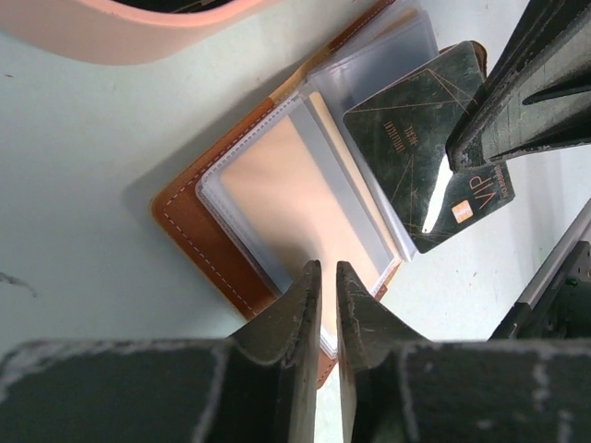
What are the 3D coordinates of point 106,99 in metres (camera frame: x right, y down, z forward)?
(-0.052, -0.034, 0.114)

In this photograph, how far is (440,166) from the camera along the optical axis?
16.6 centimetres

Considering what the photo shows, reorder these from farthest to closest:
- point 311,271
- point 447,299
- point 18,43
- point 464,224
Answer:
point 447,299, point 464,224, point 311,271, point 18,43

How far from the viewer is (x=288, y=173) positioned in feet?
0.47

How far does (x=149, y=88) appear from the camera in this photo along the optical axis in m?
0.12

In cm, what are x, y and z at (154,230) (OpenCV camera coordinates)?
(-4.2, 0.3, 12.3)

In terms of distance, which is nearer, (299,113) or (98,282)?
(98,282)

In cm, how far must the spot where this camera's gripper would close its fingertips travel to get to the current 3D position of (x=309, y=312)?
5.2

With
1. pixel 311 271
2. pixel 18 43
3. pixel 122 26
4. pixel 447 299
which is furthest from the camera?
pixel 447 299

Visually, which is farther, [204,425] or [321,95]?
[321,95]

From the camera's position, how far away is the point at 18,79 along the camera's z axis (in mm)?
101

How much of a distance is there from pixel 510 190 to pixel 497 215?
11.1cm

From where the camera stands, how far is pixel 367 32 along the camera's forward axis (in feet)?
0.53

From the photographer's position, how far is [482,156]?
158 millimetres

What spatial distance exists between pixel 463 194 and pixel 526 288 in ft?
0.71

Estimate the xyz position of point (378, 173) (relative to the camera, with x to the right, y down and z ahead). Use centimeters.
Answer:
(3.5, -2.0, 16.3)

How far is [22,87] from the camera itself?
10.2cm

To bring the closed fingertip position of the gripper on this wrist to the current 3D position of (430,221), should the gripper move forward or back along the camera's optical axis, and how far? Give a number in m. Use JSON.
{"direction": "forward", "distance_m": 0.030}

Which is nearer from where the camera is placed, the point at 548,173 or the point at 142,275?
the point at 142,275

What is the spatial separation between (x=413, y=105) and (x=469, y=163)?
0.04 meters

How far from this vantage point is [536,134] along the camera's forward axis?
0.15m

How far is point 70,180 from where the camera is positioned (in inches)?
4.28

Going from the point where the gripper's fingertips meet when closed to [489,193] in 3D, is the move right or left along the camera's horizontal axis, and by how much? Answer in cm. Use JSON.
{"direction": "right", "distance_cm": 7.8}

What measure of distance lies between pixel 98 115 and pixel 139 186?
0.02m

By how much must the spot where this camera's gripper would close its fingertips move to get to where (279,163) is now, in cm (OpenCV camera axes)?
(-1.8, -3.9, -0.9)

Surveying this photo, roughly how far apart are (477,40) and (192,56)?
8.24 inches

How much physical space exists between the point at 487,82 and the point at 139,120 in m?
0.13
